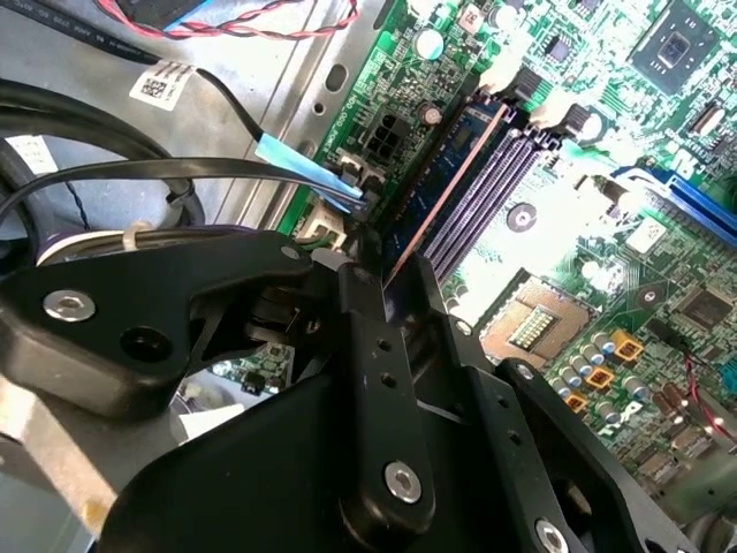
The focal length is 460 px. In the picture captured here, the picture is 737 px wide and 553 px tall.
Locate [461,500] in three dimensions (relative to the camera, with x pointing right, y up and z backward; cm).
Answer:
(1.5, -3.5, -7.1)

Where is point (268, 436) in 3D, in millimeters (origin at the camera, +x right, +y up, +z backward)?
(-15, -24, -68)

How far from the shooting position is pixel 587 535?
0.08 m

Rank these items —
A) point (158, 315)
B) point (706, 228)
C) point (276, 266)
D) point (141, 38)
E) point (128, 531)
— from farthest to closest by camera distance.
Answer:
point (706, 228)
point (141, 38)
point (276, 266)
point (158, 315)
point (128, 531)

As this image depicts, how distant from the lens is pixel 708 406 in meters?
0.23

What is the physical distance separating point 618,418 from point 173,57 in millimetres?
247

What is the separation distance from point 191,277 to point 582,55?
0.469ft

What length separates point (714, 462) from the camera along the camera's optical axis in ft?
0.78

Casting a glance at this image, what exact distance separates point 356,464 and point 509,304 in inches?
5.71

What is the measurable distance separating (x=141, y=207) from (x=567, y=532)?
0.17 metres

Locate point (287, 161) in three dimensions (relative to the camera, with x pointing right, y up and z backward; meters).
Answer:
(-0.025, 0.036, -0.143)

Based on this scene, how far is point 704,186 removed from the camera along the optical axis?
176 millimetres

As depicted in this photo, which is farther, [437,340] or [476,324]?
[476,324]

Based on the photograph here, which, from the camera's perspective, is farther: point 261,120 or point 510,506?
point 261,120

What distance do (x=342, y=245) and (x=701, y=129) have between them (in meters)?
0.14

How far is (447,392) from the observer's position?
0.10m

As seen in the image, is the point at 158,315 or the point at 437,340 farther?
the point at 437,340

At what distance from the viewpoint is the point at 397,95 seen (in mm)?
151

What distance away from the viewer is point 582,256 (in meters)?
0.19

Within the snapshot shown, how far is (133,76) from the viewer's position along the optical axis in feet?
0.50

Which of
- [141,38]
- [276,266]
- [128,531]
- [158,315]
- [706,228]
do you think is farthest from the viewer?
[706,228]

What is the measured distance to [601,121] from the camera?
161 mm

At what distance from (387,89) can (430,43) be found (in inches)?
0.77
